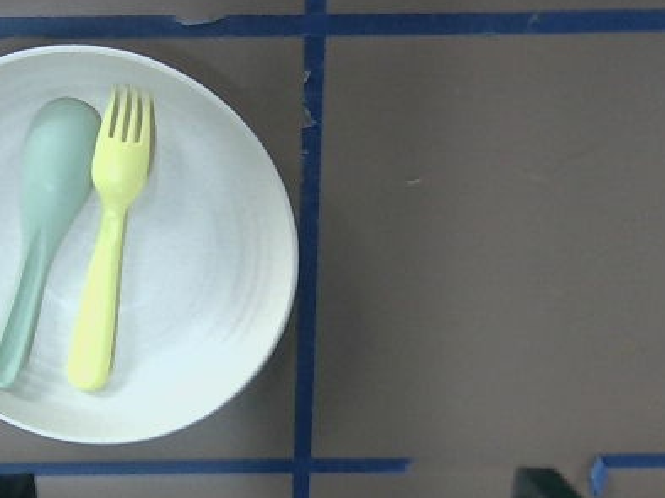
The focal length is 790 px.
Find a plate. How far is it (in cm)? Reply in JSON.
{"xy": [208, 284], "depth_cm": 40.3}
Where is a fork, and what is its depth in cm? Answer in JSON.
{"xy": [118, 169], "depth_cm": 36.5}
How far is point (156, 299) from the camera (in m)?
0.407
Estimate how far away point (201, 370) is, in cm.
41.0
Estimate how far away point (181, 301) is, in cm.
40.7
